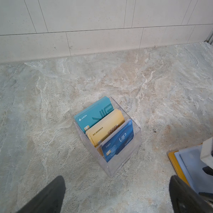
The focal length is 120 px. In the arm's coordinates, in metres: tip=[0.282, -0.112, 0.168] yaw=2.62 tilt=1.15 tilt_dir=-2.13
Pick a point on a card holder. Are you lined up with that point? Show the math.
Card holder: pixel (172, 158)
Going straight down, the gripper lands at: (108, 202)
Gap right in the picture ≈ 0.145 m
Gap up in the picture ≈ 0.075 m
Picture right, in the arm's axes = (cos(yaw), sin(yaw)) = (cos(2.62), sin(2.62)) = (-0.867, 0.498)
Picture up, in the arm's axes = (-sin(yaw), cos(yaw)) = (-0.498, -0.867)
Move = gap right * picture right + gap up * picture up = 0.145 * (-0.867, 0.498) + 0.075 * (-0.498, -0.867) = (-0.163, 0.007) m
Goal = tip + move = (0.282, -0.112) + (-0.163, 0.007) = (0.119, -0.105) m
Length of the move = sqrt((-0.163)^2 + 0.007^2) = 0.163 m
Lined up (within 0.02 m)? 0.163 >= 0.02, so no
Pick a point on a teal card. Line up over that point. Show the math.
Teal card: pixel (93, 116)
Going straight down, the gripper lands at: (108, 202)
Gap right in the picture ≈ -0.037 m
Gap up in the picture ≈ 0.135 m
Picture right, in the arm's axes = (cos(yaw), sin(yaw)) = (cos(2.62), sin(2.62)) = (-0.867, 0.498)
Picture up, in the arm's axes = (-sin(yaw), cos(yaw)) = (-0.498, -0.867)
Move = gap right * picture right + gap up * picture up = -0.037 * (-0.867, 0.498) + 0.135 * (-0.498, -0.867) = (-0.035, -0.135) m
Goal = tip + move = (0.282, -0.112) + (-0.035, -0.135) = (0.247, -0.247) m
Length of the move = sqrt((-0.035)^2 + (-0.135)^2) = 0.139 m
Already lined up (within 0.02 m)? 0.139 >= 0.02, so no
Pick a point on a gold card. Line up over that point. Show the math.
Gold card: pixel (107, 127)
Going straight down, the gripper lands at: (108, 202)
Gap right in the picture ≈ -0.007 m
Gap up in the picture ≈ 0.117 m
Picture right, in the arm's axes = (cos(yaw), sin(yaw)) = (cos(2.62), sin(2.62)) = (-0.867, 0.498)
Picture up, in the arm's axes = (-sin(yaw), cos(yaw)) = (-0.498, -0.867)
Move = gap right * picture right + gap up * picture up = -0.007 * (-0.867, 0.498) + 0.117 * (-0.498, -0.867) = (-0.052, -0.105) m
Goal = tip + move = (0.282, -0.112) + (-0.052, -0.105) = (0.230, -0.217) m
Length of the move = sqrt((-0.052)^2 + (-0.105)^2) = 0.117 m
Already lined up (within 0.02 m)? 0.117 >= 0.02, so no
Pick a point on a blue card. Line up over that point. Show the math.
Blue card: pixel (118, 142)
Going straight down, the gripper lands at: (108, 202)
Gap right in the picture ≈ 0.017 m
Gap up in the picture ≈ 0.095 m
Picture right, in the arm's axes = (cos(yaw), sin(yaw)) = (cos(2.62), sin(2.62)) = (-0.867, 0.498)
Picture up, in the arm's axes = (-sin(yaw), cos(yaw)) = (-0.498, -0.867)
Move = gap right * picture right + gap up * picture up = 0.017 * (-0.867, 0.498) + 0.095 * (-0.498, -0.867) = (-0.062, -0.074) m
Goal = tip + move = (0.282, -0.112) + (-0.062, -0.074) = (0.220, -0.186) m
Length of the move = sqrt((-0.062)^2 + (-0.074)^2) = 0.097 m
Already lined up (within 0.02 m)? 0.097 >= 0.02, so no
